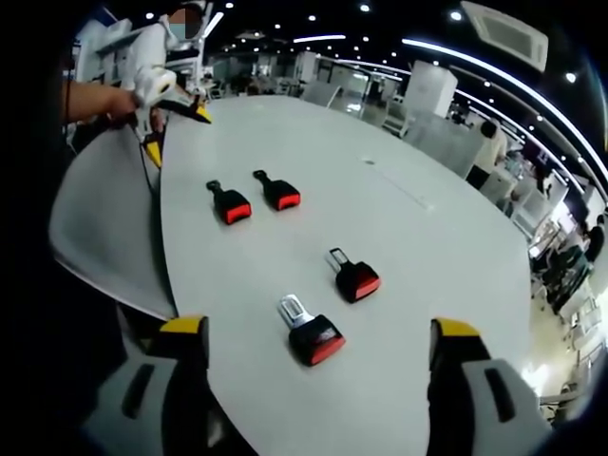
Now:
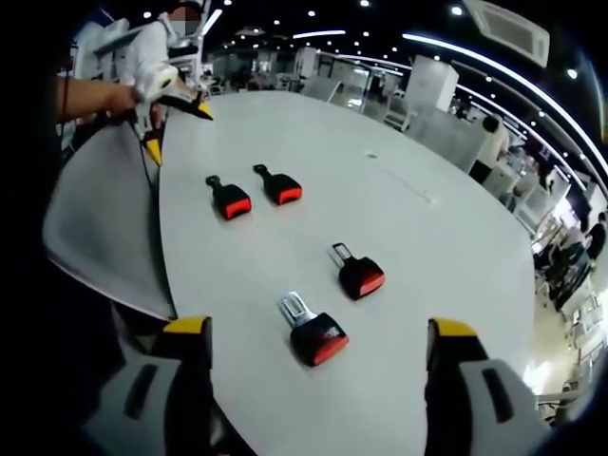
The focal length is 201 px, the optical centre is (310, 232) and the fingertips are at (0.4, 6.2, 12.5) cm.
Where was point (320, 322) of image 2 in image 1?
[317, 323]
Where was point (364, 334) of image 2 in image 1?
[360, 336]
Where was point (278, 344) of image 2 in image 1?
[277, 345]
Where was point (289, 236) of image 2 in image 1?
[288, 240]
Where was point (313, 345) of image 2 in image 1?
[310, 345]
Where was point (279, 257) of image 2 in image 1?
[278, 262]
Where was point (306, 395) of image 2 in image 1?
[304, 394]
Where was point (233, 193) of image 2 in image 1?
[233, 198]
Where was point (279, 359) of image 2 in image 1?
[278, 360]
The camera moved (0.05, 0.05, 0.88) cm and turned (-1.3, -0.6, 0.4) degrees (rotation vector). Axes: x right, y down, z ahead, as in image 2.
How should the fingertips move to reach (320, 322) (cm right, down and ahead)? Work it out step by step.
Same point in image 1: (317, 323)
Lens distortion: small
Without the rotation = (317, 323) rotated by (1.3, 0.6, -0.4) degrees = (320, 318)
Parallax in y = 318 − 322 = -4 px, too small to triangulate
Estimated depth ≈ 19.7 cm
Right of the camera ≈ 1.0 cm
Down from the camera ≈ 9.6 cm
From the fingertips = (right, down, depth) − fingertips = (1.0, 9.6, 19.7) − (0.4, 6.2, 12.5) = (0.6, 3.4, 7.2) cm
Between the fingers? no
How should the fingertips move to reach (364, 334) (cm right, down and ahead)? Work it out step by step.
Same point in image 1: (360, 336)
Lens distortion: too large to triangulate
Estimated depth ≈ 21.2 cm
Right of the camera ≈ 6.4 cm
Down from the camera ≈ 12.3 cm
From the fingertips = (right, down, depth) − fingertips = (6.4, 12.3, 21.2) − (0.4, 6.2, 12.5) = (6.0, 6.1, 8.7) cm
Between the fingers? no
